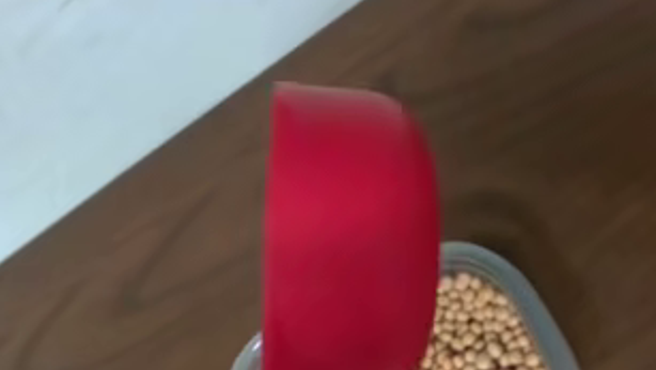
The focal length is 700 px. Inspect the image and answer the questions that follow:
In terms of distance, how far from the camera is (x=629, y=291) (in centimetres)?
35.8

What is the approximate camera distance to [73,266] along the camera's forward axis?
521 millimetres

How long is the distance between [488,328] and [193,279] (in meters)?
0.222

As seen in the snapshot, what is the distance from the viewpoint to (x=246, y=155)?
494 mm

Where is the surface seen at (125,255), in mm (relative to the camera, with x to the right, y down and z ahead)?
(-152, 52, 504)

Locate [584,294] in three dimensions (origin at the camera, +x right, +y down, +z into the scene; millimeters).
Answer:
(131, 57, 367)

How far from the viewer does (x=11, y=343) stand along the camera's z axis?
1.694ft

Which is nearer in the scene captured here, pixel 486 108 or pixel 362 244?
pixel 362 244

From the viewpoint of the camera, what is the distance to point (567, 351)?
0.295m

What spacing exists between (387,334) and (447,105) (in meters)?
0.363

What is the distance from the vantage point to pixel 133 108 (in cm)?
49.1

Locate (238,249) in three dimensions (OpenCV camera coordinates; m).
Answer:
(-0.061, 0.044, 0.466)

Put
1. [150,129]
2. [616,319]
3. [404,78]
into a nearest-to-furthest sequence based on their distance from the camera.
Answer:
[616,319] → [404,78] → [150,129]

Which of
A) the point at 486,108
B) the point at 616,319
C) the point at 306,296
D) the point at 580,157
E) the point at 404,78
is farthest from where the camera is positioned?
the point at 404,78

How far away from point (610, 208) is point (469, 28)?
15.1 centimetres

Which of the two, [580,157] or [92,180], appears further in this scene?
[92,180]

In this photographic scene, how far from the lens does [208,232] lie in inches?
18.97

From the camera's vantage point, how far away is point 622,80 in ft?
1.340

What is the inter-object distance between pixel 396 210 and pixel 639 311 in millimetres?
299

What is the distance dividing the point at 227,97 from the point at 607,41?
0.255m

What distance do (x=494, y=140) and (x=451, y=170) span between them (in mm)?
30

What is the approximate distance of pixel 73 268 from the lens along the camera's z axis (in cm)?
52.0

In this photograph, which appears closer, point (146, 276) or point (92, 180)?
point (146, 276)
